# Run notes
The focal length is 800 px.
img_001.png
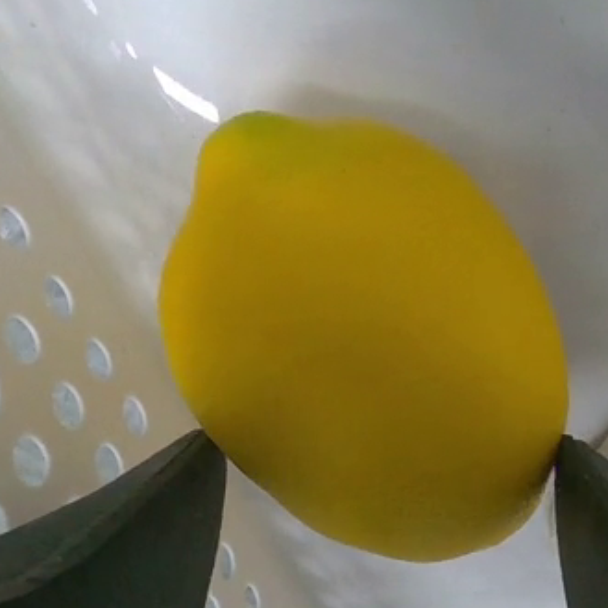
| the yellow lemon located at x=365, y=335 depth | 127 mm |
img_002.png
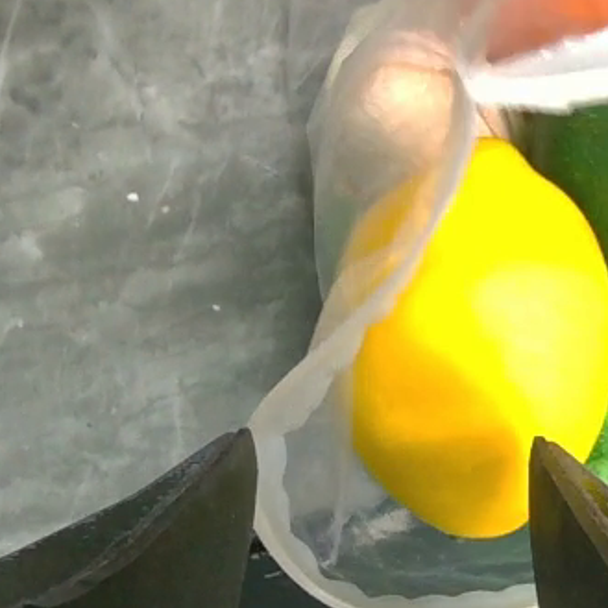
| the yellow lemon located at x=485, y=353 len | 75 mm |
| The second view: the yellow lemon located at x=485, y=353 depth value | 157 mm |
